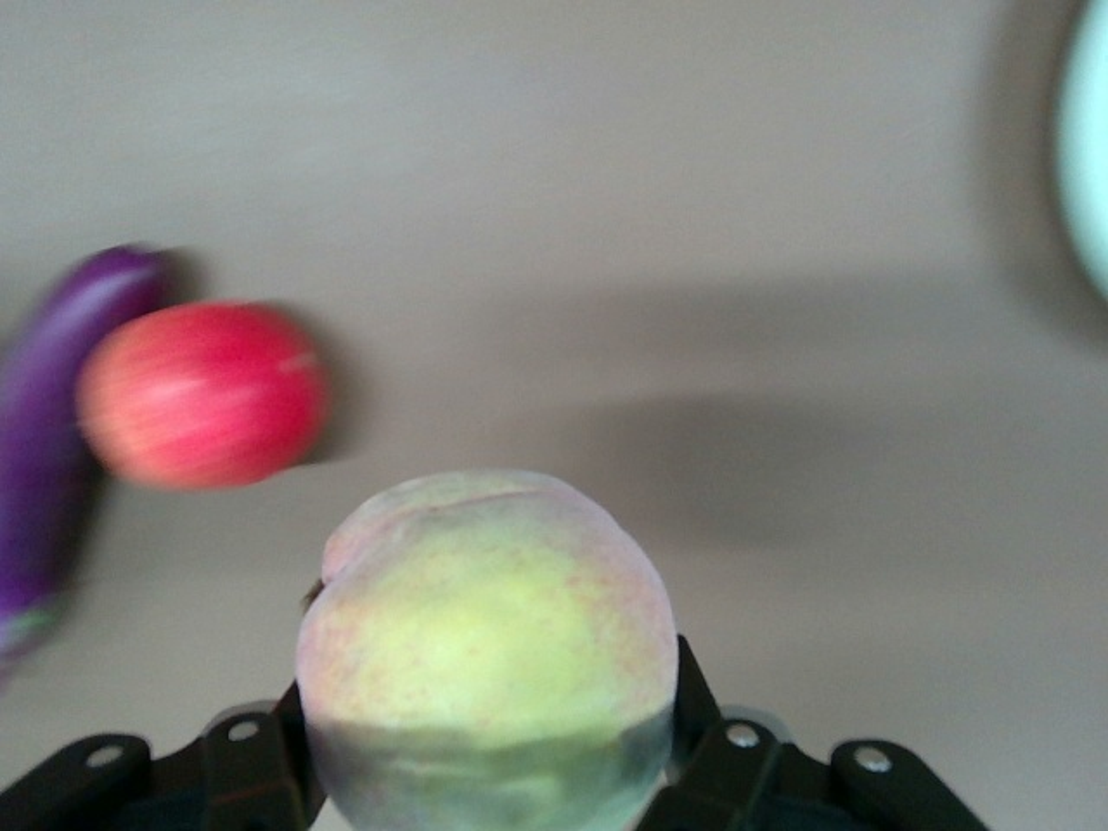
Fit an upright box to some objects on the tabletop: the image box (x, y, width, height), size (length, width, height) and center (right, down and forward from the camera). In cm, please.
red apple: [76, 301, 251, 187]; [10.1, 6.9, 6.6]; [-14.6, -1.4, 27.4] cm

